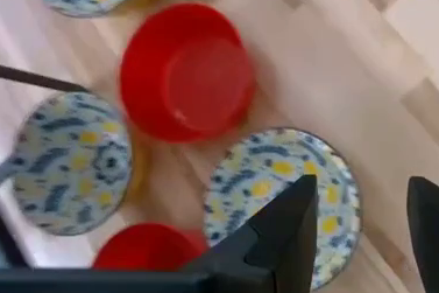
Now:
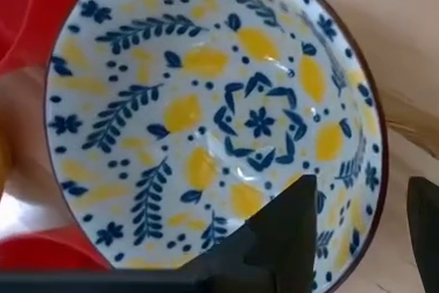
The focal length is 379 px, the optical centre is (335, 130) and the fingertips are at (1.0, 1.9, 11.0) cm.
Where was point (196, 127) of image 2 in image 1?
[263, 196]
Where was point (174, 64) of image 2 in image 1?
[267, 165]
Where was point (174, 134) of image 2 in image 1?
[252, 197]
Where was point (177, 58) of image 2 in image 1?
[270, 163]
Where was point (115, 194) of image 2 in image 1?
[221, 218]
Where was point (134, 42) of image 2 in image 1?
[258, 152]
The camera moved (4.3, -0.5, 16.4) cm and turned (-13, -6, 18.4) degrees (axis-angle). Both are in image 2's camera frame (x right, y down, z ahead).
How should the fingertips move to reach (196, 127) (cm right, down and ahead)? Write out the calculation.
Same point in image 1: (263, 196)
Lens distortion: small
With the camera's turn undone = (263, 196) rotated by (13, 6, -18.4) degrees = (314, 123)
Disparity in x = 314 − 196 = 118 px
Pixels from centre = 314 − 335 = -21 px
Depth = (focal length × move right − pixels from centre × move ahead) / disparity = (379 × 4.3 − (-21) × 16.4) / 118 = (1629.7 − (-344.4)) / 118 = 1974.1 / 118 = 16.7 cm
Right of the camera = (x − centre x) × depth / focal length = (196 − 335) × 16.7 / 379 = -6.1 cm
Down from the camera = (y − centre y) × depth / focal length = (127 − 130) × 16.7 / 379 = -0.1 cm
From the fingertips = (right, down, depth) − fingertips = (-6.1, -0.1, 16.7) − (1.0, 1.9, 11.0) = (-7.1, -2.0, 5.7) cm
Between the fingers? no
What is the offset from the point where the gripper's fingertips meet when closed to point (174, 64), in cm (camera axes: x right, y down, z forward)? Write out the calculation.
Same point in image 1: (267, 165)
Lens distortion: small
With the camera's turn undone = (267, 165) rotated by (13, 6, -18.4) degrees = (308, 93)
Disparity in x = 308 − 174 = 134 px
Pixels from centre = 308 − 335 = -27 px
Depth = (focal length × move right − pixels from centre × move ahead) / disparity = (379 × 4.3 − (-27) × 16.4) / 134 = (1629.7 − (-442.8)) / 134 = 2072.5 / 134 = 15.5 cm
Right of the camera = (x − centre x) × depth / focal length = (174 − 335) × 15.5 / 379 = -6.6 cm
Down from the camera = (y − centre y) × depth / focal length = (64 − 130) × 15.5 / 379 = -2.7 cm
From the fingertips = (right, down, depth) − fingertips = (-6.6, -2.7, 15.5) − (1.0, 1.9, 11.0) = (-7.6, -4.6, 4.5) cm
Between the fingers? no
